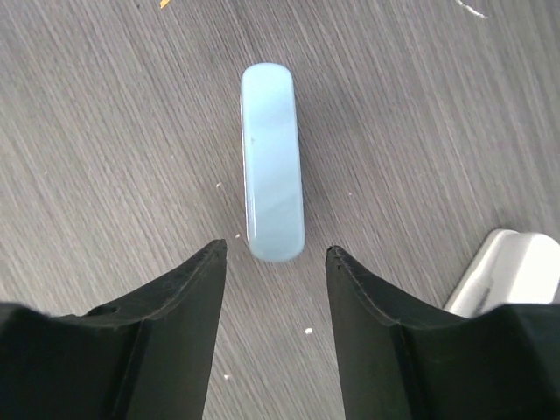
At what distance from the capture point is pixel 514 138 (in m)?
0.235

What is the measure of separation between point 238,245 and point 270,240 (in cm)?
5.7

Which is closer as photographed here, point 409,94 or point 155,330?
point 155,330

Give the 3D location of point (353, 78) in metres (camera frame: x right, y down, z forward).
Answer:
(0.046, -0.084, 0.219)

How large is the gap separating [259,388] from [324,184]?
14.4cm

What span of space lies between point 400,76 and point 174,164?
6.13 inches

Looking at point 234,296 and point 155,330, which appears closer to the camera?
point 155,330

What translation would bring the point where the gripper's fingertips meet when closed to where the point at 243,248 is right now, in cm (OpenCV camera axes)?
(-2.1, 0.7, 7.1)

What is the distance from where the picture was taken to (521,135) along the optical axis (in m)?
0.235

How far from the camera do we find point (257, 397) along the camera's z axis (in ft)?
0.754

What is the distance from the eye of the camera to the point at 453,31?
22.4 cm

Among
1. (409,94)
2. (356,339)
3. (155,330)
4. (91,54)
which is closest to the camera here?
(155,330)

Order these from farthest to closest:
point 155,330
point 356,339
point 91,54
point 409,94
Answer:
point 409,94, point 91,54, point 356,339, point 155,330

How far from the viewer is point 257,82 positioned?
0.175 m

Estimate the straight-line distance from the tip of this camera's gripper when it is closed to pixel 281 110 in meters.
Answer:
0.073

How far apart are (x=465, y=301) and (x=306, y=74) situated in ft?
0.603

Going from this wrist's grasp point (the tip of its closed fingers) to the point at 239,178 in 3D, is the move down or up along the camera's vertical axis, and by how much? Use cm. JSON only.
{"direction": "up", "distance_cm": 3.8}

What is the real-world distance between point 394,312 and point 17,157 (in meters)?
0.227

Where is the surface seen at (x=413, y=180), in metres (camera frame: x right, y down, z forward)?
(0.089, -0.019, 0.229)

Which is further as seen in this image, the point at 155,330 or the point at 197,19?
the point at 197,19

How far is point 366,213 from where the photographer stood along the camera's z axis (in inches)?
8.96

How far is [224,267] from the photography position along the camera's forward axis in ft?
0.477

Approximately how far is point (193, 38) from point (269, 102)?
75 mm

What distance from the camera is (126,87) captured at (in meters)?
0.204

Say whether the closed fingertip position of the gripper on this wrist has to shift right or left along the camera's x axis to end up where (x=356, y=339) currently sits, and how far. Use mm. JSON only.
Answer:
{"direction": "right", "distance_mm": 22}

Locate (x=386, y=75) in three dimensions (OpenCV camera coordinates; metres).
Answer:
(0.068, -0.087, 0.221)

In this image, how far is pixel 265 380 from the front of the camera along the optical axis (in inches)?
9.03
